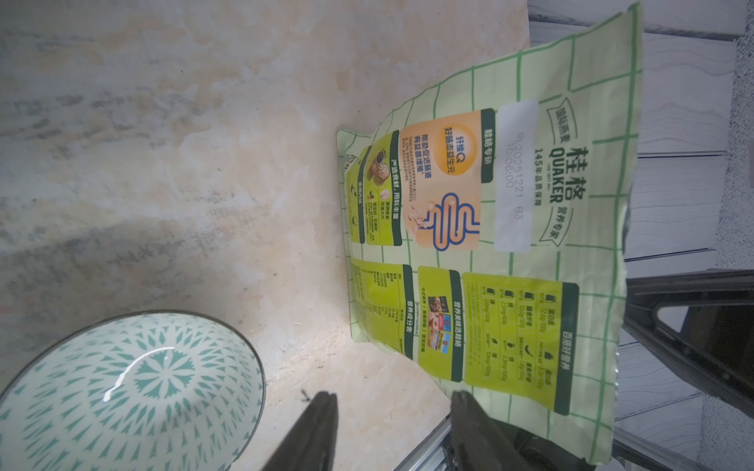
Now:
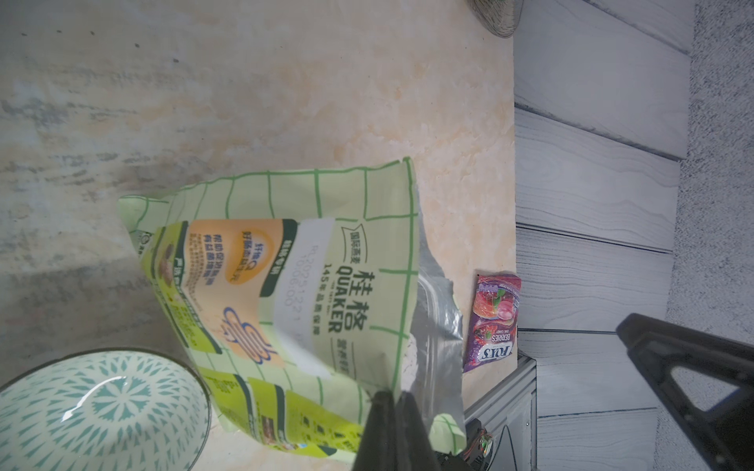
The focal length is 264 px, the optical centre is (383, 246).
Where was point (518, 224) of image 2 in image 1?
hidden
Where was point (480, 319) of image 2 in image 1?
hidden
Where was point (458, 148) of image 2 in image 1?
hidden
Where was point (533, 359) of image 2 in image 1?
hidden
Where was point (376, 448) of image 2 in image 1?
on the gripper
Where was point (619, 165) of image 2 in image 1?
[660, 61]
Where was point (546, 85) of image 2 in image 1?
out of view
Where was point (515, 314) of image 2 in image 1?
hidden
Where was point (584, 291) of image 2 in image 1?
hidden
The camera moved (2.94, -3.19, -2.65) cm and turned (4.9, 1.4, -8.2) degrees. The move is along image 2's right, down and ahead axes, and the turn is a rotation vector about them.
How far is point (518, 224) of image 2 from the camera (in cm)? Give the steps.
In image 1: hidden, so can't triangulate
Estimated depth ≈ 54.2 cm
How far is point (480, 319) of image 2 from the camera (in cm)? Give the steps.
In image 1: hidden, so can't triangulate
Estimated depth ≈ 44.7 cm
